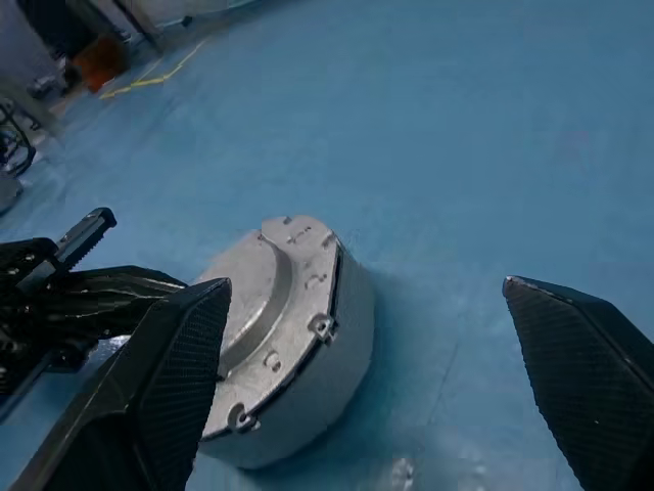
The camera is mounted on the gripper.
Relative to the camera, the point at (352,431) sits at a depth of 151 mm.
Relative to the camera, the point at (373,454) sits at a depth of 142 mm.
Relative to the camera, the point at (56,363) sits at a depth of 193 mm.
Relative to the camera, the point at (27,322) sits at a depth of 184 mm.
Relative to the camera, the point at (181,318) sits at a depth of 76 mm.
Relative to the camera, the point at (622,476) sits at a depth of 62 mm.
